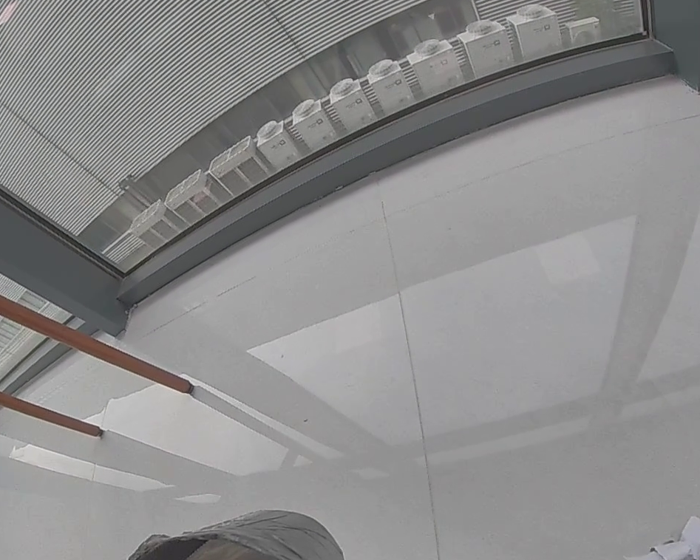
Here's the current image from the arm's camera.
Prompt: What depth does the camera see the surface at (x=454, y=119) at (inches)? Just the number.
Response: 26.5

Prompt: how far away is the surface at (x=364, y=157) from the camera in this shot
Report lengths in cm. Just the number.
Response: 72.1

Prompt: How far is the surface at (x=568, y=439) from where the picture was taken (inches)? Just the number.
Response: 13.4

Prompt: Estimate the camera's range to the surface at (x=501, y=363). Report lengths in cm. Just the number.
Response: 41.8

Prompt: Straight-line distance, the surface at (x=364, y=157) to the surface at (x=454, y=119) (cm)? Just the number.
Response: 17.5

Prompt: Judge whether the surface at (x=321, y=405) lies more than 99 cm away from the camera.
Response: no

